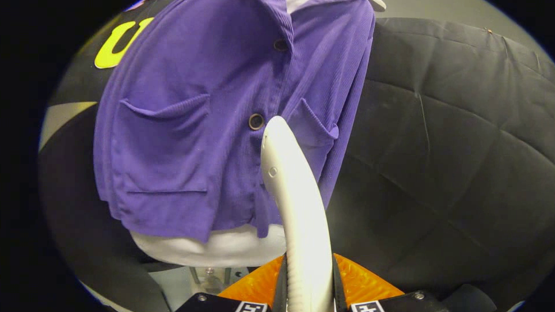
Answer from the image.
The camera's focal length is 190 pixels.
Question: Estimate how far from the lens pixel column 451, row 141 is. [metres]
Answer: 0.373 m.

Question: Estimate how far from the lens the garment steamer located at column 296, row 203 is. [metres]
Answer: 0.121 m.

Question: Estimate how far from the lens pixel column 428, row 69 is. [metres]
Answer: 0.453 m.

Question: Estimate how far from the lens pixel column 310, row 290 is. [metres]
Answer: 0.078 m.

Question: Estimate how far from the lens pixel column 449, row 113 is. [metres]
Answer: 0.387 m.

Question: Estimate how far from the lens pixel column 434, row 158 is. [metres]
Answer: 0.414 m.

